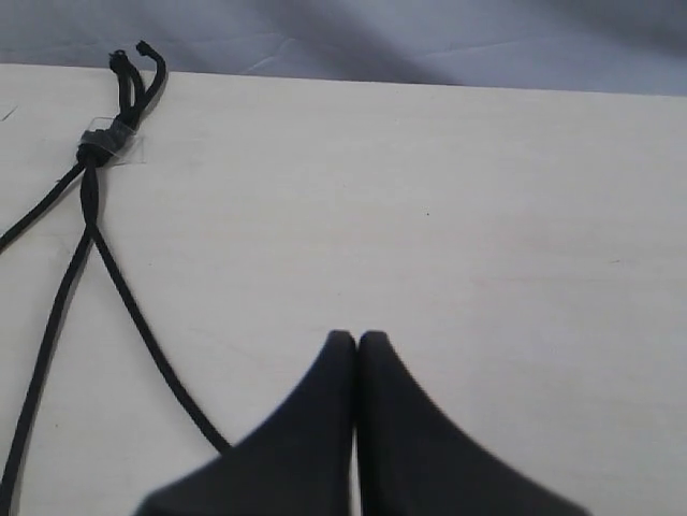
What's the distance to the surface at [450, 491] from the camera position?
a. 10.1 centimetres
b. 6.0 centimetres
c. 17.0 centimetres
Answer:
b.
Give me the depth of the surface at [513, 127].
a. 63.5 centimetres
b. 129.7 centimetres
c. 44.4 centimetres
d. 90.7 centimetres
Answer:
c.
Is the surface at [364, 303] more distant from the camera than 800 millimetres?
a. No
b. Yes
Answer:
a.
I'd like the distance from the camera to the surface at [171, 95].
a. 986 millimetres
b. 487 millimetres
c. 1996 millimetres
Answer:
b.
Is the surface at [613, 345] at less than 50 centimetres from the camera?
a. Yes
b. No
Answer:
a.
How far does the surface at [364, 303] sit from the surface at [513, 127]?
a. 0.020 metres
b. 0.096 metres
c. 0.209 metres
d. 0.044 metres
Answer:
c.
